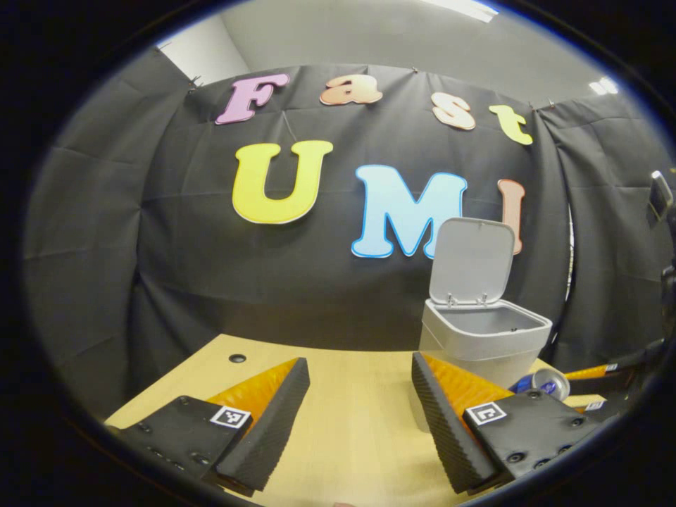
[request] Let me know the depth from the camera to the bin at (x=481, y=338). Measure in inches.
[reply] 9.7in
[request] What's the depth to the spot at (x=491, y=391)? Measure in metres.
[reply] 0.069m
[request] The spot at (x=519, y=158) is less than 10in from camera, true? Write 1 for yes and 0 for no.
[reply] 0
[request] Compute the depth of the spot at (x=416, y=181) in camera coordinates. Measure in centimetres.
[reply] 68.8cm
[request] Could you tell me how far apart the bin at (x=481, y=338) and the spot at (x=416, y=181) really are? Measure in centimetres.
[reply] 60.8cm
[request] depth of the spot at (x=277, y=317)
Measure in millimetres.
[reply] 738mm
